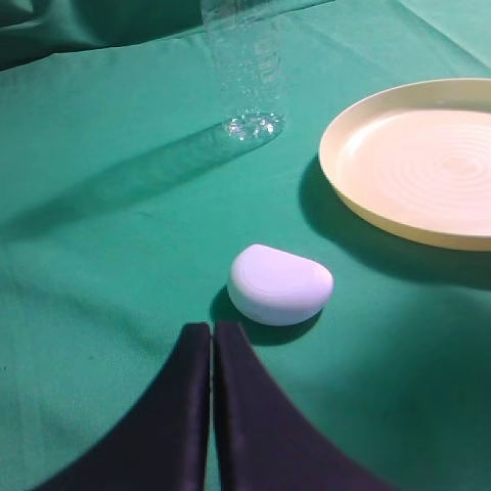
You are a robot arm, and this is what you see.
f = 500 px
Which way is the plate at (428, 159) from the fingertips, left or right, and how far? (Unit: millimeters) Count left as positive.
-153

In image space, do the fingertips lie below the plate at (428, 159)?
yes

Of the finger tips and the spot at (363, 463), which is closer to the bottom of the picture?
the spot at (363, 463)

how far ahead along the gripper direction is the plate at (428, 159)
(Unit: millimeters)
250

